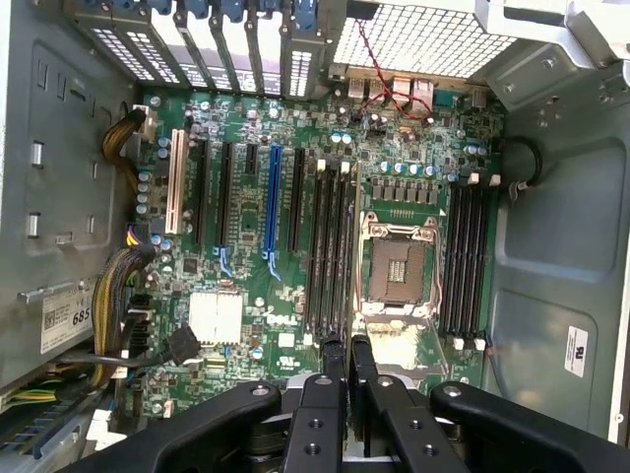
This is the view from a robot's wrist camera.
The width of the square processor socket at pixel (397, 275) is 4.7 cm.
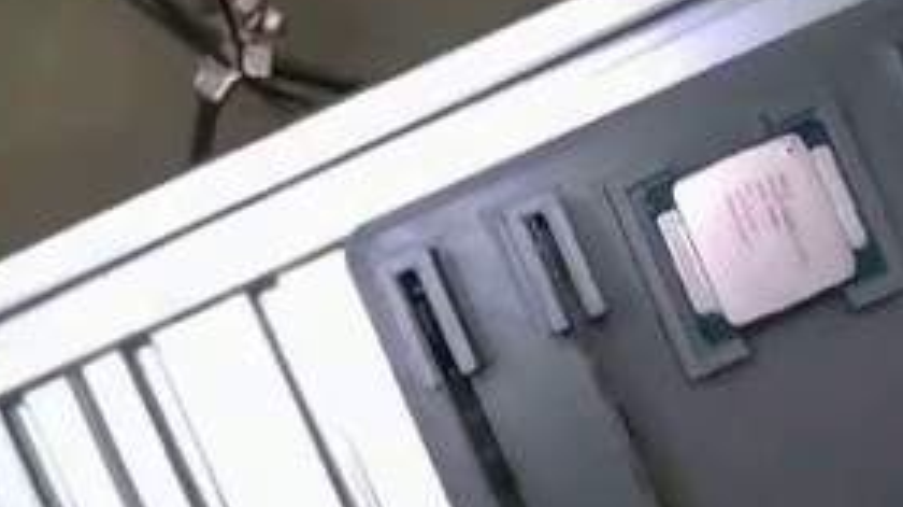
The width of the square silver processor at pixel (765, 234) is 5.0 cm.
